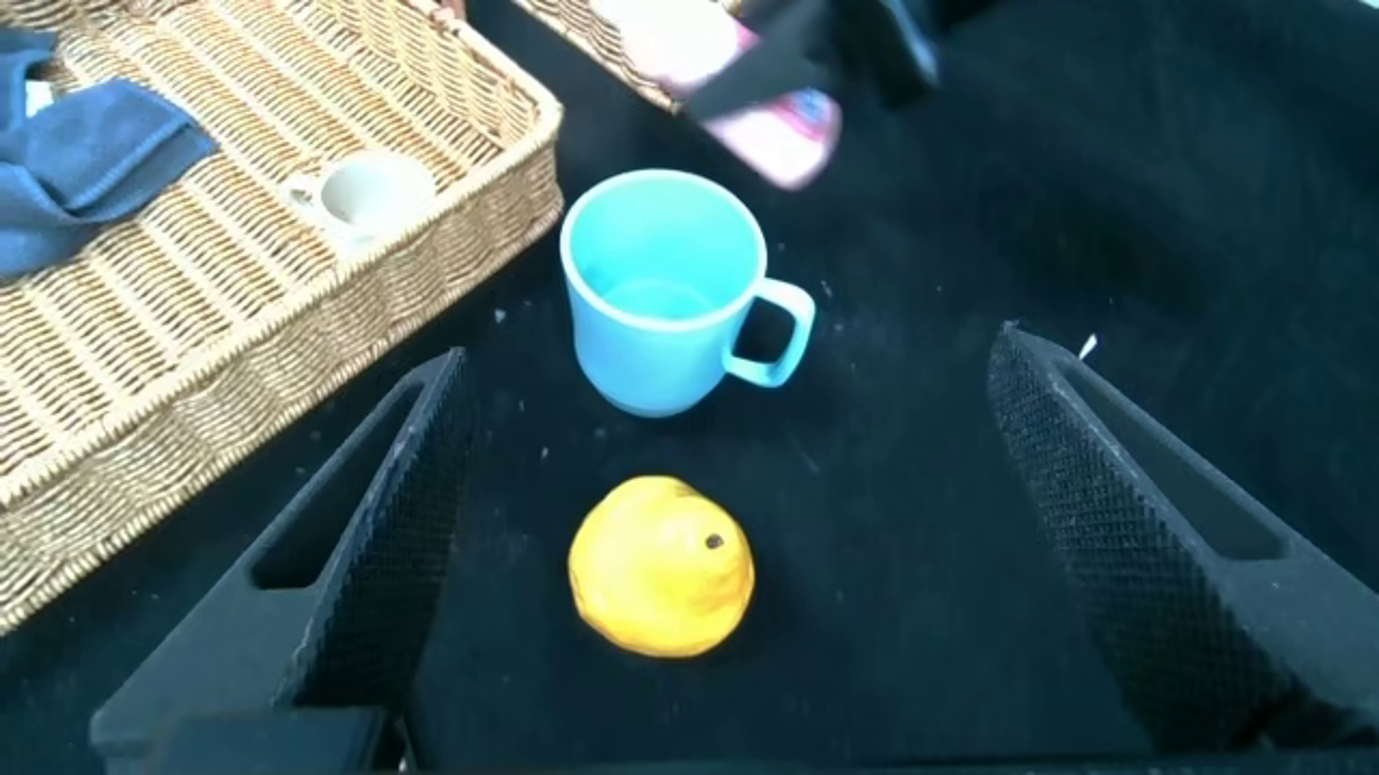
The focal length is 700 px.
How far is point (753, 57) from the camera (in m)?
0.235
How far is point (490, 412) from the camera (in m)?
0.334
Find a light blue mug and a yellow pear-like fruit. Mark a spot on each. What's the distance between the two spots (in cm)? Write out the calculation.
Light blue mug: at (662, 244), depth ≈ 32.1 cm
Yellow pear-like fruit: at (662, 573), depth ≈ 24.1 cm
Difference across the image ≈ 13.0 cm
Depth difference = 32.1 - 24.1 = 8.0 cm
Distance = √(difference across the image² + depth difference²) = √(13.0² + 8.0²) = 15.3 cm
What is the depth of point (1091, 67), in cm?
50.2
